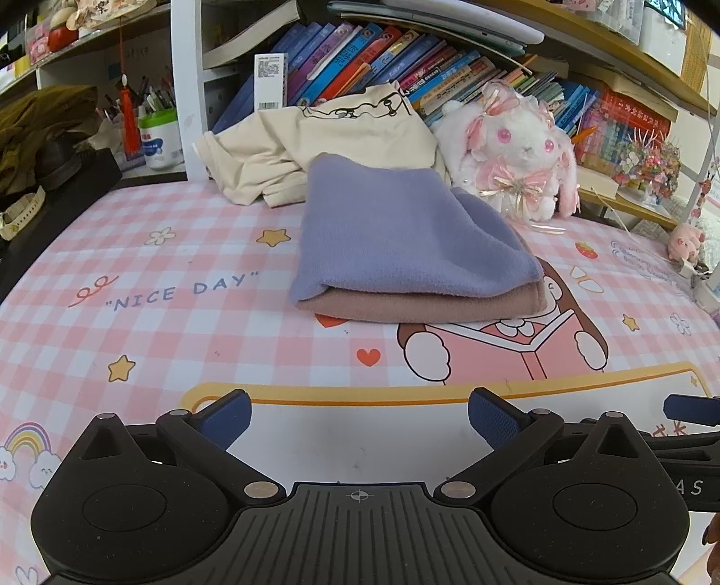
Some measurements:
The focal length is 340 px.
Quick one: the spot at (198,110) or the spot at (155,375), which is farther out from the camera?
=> My answer is the spot at (198,110).
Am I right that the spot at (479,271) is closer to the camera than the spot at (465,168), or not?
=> Yes
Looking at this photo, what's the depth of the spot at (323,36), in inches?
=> I'd say 14.6 inches.
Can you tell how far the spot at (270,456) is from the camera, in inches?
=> It's about 6.9 inches away.
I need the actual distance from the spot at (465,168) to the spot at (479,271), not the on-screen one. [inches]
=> About 8.9 inches apart.
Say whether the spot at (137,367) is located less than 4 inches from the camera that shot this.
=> No
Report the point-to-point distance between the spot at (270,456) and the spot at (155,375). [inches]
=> The distance is about 4.2 inches.
